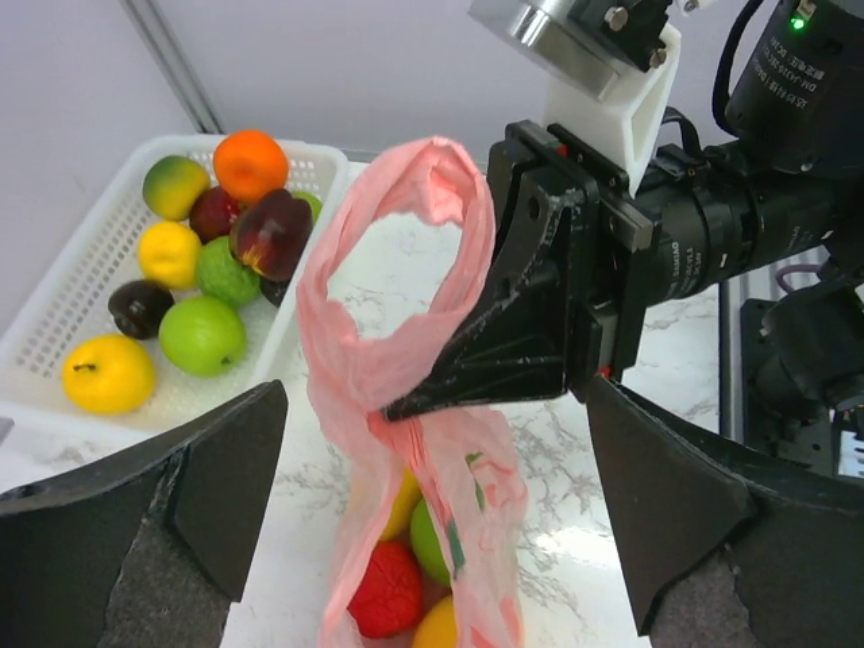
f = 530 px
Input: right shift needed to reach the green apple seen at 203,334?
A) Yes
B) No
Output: B
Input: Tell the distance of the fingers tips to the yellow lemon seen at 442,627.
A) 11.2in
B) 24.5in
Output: A
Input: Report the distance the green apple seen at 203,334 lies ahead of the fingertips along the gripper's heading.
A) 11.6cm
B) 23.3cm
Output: B
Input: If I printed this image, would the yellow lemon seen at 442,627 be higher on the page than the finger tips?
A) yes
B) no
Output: B
